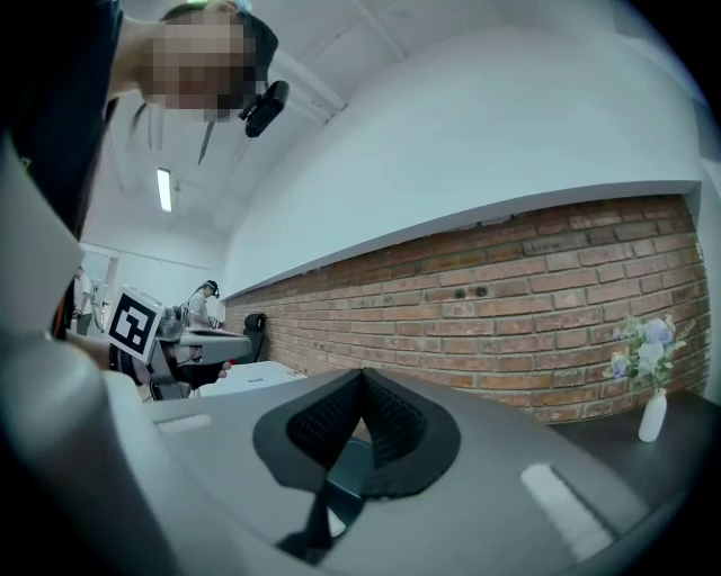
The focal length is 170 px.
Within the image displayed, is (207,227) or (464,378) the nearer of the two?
(464,378)

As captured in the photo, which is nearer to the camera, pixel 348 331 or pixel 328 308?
pixel 348 331

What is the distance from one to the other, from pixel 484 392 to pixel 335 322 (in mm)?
708

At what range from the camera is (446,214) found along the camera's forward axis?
1.471 ft

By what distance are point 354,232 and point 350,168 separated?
394 millimetres

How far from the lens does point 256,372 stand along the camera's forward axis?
0.903 m

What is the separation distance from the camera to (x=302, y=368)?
991 mm

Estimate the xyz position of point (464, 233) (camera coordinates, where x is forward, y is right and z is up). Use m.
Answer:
(0.530, 0.357, 0.181)

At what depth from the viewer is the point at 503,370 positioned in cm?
38.9

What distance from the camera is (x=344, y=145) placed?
854 millimetres

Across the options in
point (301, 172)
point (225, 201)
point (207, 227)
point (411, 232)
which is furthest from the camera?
point (207, 227)

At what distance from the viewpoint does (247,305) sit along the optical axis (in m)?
1.943

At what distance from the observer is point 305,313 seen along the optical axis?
3.427 ft

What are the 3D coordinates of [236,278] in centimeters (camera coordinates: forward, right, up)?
(204.9, -176.9, 9.1)

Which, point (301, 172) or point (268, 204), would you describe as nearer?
point (301, 172)

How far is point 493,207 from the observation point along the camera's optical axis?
383 mm

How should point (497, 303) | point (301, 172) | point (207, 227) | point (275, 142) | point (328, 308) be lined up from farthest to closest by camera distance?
point (207, 227), point (275, 142), point (301, 172), point (328, 308), point (497, 303)

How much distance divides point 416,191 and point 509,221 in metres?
0.330

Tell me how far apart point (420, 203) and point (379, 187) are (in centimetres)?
21.5

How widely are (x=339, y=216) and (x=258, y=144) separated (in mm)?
1908

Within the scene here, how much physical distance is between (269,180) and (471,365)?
2.589 metres

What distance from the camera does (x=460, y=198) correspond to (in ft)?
1.394

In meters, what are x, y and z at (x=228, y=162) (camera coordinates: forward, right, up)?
(1.622, -1.811, 1.652)
